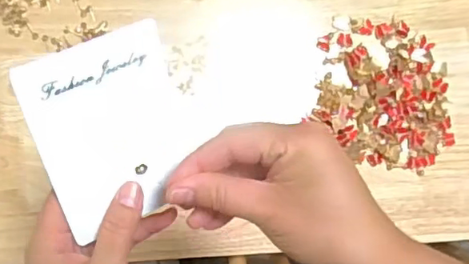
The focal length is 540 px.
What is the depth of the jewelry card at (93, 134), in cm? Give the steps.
Edges: (83, 42), (151, 214)
Real size: about 9.9 cm
Size in the image = sqrt((151 - 83)^2 + (214 - 42)^2) = 185 px
Depth = focal length * real size / size in the image = 540 * 9.9 / 185 = 28.9 cm
